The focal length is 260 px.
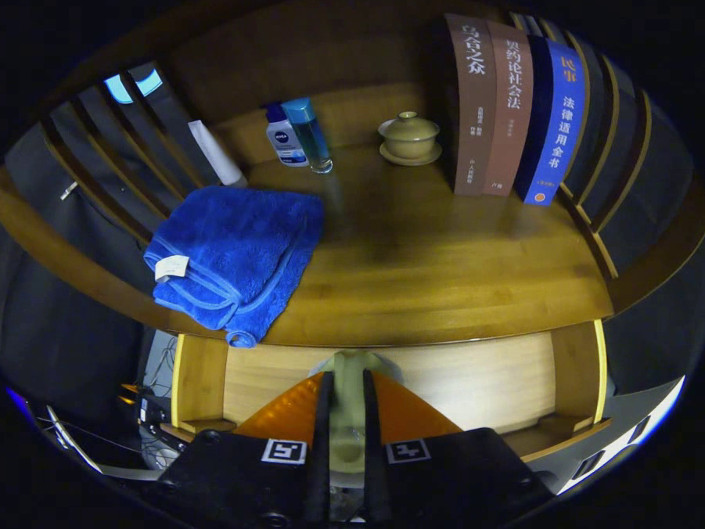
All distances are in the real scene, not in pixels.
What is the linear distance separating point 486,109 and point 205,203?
1.042 ft

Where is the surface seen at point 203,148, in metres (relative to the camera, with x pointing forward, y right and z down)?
(0.295, -0.219, -0.200)

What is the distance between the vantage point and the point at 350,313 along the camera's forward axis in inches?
9.03

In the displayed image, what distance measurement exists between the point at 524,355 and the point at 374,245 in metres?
0.258

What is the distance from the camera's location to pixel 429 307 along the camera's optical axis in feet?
0.712

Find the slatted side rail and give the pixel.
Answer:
(596, 221)

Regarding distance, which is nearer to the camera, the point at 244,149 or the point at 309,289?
the point at 309,289

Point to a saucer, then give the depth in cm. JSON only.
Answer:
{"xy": [410, 161], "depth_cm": 31.2}

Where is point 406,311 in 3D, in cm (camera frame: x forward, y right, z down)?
(21.9, 4.8, 4.8)

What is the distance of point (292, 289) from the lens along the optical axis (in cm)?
24.6

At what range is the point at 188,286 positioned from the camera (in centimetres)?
22.5

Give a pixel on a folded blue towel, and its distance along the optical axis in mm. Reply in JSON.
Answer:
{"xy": [235, 255], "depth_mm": 220}

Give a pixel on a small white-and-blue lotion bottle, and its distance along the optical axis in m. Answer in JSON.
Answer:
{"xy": [285, 138], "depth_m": 0.319}

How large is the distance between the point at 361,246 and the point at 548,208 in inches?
9.73

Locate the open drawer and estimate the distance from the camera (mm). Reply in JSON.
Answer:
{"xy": [469, 380], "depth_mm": 264}

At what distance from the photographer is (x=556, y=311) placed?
182mm

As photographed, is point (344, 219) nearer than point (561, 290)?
No

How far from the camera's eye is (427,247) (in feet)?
0.830

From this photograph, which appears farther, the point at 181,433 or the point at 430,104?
the point at 430,104

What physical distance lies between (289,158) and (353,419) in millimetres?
393

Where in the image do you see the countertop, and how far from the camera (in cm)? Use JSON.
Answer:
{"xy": [422, 271], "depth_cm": 23.9}

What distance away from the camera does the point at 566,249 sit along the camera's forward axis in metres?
0.213

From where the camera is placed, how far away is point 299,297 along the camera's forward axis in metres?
0.250
